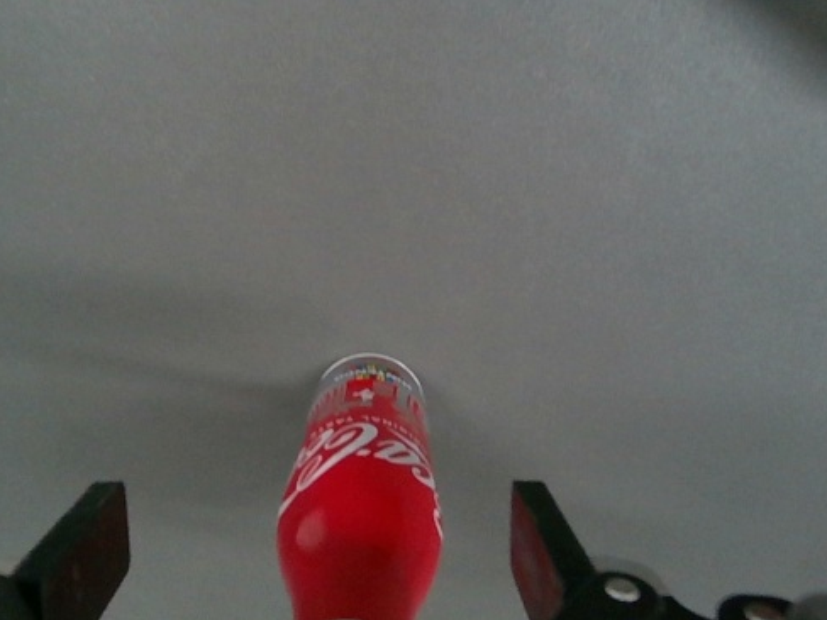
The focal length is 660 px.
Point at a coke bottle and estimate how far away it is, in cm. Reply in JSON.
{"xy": [358, 514], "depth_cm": 18.6}
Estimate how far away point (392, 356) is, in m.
0.308
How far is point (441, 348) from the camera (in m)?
0.306
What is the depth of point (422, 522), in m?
0.192
